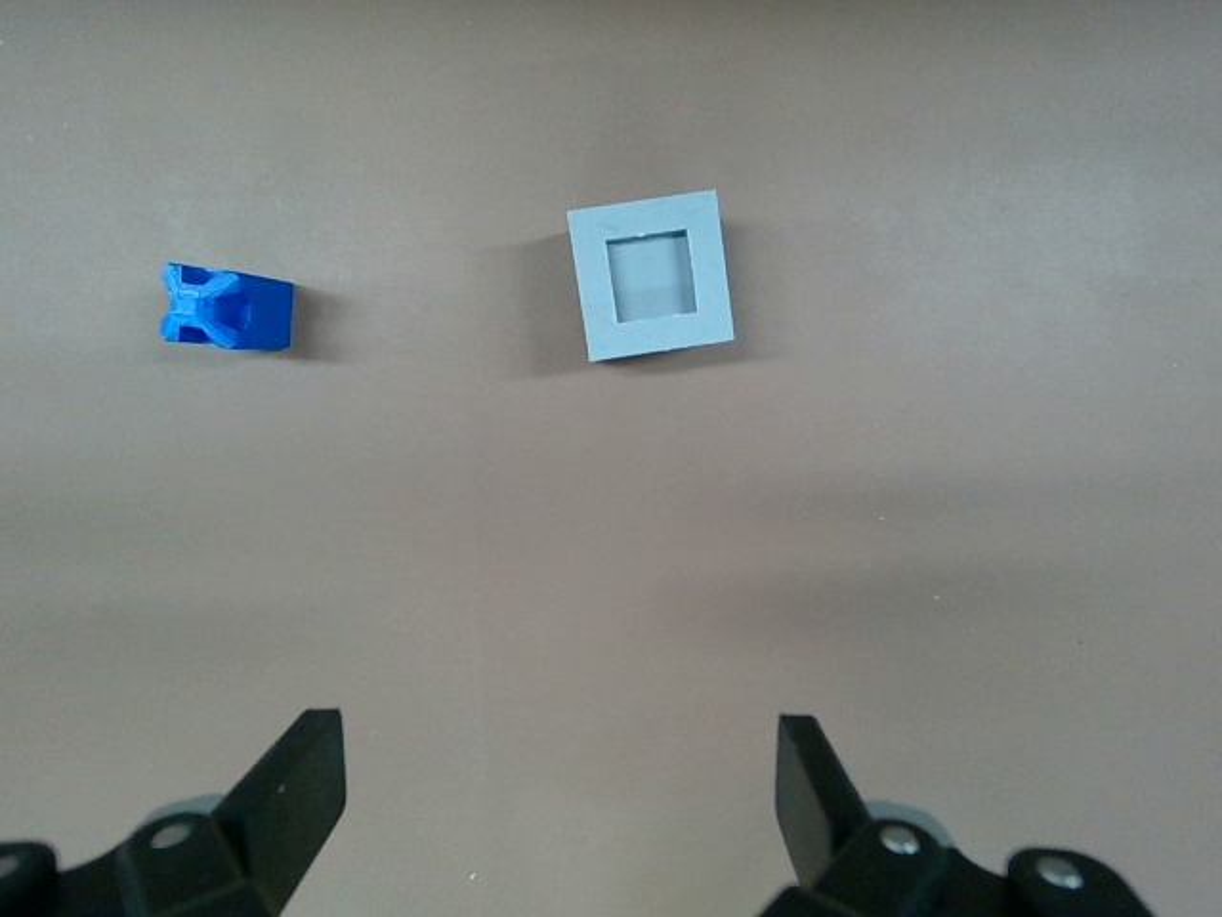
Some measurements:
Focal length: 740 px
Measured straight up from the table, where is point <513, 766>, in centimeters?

0.0 centimetres

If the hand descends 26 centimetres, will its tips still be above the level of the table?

yes

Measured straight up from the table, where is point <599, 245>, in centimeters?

7.9 centimetres

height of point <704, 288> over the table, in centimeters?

7.7 centimetres

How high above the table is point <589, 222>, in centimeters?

7.9 centimetres

